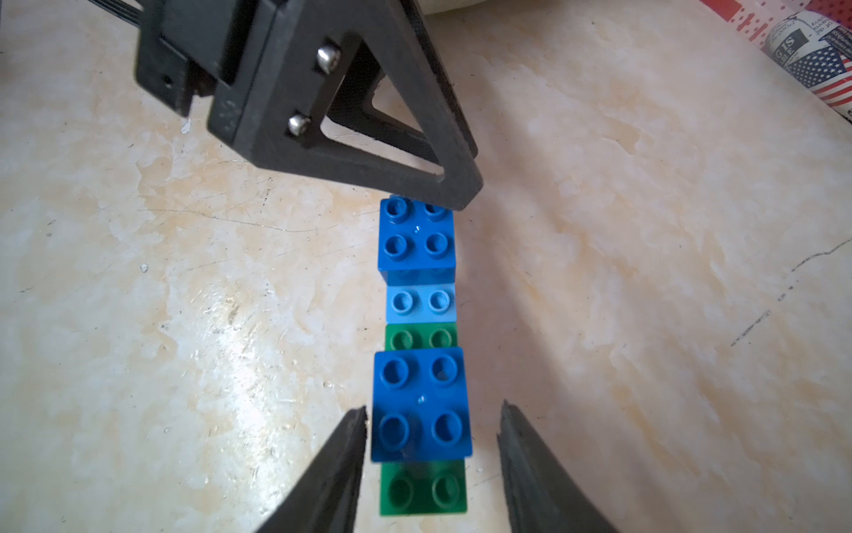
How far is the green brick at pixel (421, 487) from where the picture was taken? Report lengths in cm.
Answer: 9.9 centimetres
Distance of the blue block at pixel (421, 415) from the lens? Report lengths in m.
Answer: 0.097 metres
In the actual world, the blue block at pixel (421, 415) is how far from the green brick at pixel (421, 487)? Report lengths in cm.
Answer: 2.3 centimetres
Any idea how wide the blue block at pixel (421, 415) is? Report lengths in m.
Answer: 0.031 metres
